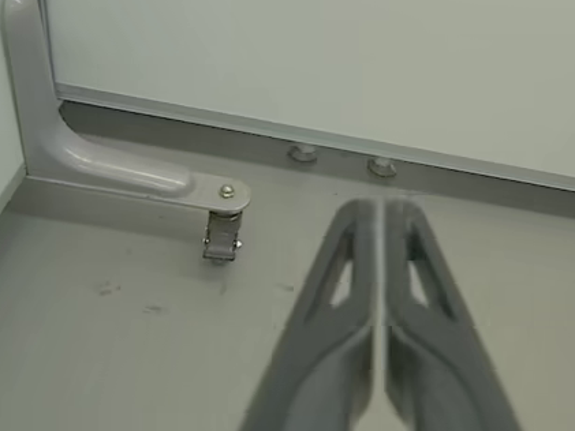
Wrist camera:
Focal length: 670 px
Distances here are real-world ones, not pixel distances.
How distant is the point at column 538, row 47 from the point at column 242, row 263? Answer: 37.6 cm
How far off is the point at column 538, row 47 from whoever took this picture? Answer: 64.4 cm
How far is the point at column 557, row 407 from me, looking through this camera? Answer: 61.6 cm
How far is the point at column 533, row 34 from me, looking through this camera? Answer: 63.7 cm
